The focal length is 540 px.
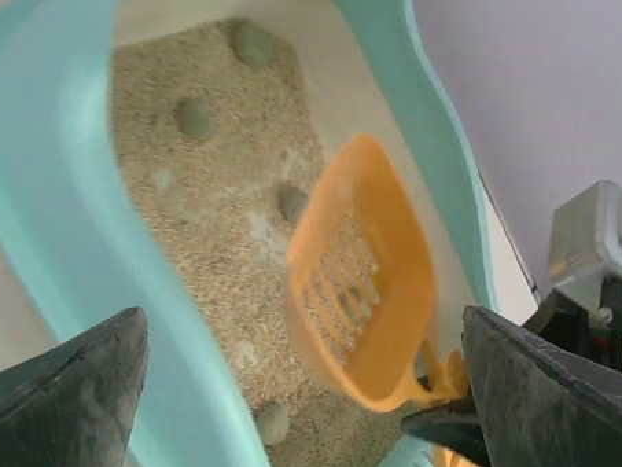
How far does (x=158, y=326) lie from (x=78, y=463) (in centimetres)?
13.7

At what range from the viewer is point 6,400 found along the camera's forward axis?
0.274 feet

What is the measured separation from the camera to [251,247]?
455 mm

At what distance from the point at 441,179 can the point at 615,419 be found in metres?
0.395

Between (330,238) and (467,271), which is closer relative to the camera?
(330,238)

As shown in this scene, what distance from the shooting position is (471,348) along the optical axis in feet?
0.460

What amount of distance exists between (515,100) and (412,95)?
358mm

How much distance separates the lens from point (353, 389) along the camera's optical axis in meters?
0.230

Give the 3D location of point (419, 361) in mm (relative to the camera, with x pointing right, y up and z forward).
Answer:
(55, -65, 268)

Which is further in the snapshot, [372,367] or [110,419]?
[372,367]

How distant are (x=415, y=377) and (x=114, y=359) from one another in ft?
0.579

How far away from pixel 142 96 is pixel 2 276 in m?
0.162

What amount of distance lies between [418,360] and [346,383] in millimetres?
56

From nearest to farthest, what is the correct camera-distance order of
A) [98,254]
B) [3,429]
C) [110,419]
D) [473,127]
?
[3,429], [110,419], [98,254], [473,127]

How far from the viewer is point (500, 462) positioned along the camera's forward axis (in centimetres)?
12.0

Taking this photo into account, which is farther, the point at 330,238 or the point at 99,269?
the point at 330,238

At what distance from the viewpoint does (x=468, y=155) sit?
0.416 meters

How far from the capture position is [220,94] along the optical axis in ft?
1.473

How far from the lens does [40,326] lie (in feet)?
1.122

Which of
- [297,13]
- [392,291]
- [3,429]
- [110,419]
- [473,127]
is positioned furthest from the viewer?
[473,127]

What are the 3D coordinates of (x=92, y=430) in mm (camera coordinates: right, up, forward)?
(-46, -41, 110)

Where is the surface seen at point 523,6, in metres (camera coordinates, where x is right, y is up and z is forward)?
(0.260, 0.277, 0.658)

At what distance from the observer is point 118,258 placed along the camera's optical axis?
0.232 metres
